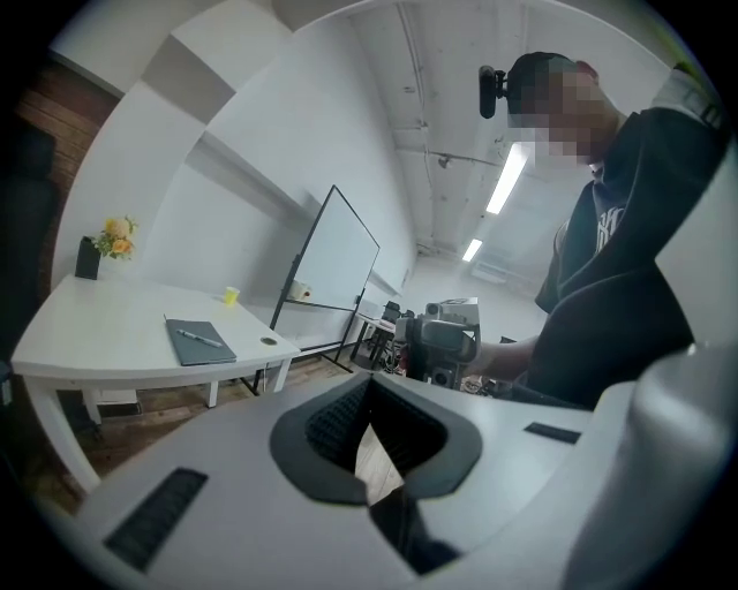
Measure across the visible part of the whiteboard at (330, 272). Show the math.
Real size ≈ 84.9 cm
Opposite edges: (317, 305), (355, 216)
Size in the image = √((355 − 317)² + (305 − 216)²) = 97 px
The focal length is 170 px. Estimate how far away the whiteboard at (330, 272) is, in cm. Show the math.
Depth = focal length × real size ÷ size in the image = 170 × 84.9 ÷ 97 = 148.8 cm
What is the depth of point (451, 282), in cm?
473.1
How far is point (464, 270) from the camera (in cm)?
467.2
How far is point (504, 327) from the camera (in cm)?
407.6
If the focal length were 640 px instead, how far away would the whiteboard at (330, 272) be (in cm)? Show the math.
Depth = focal length × real size ÷ size in the image = 640 × 84.9 ÷ 97 = 560.2 cm
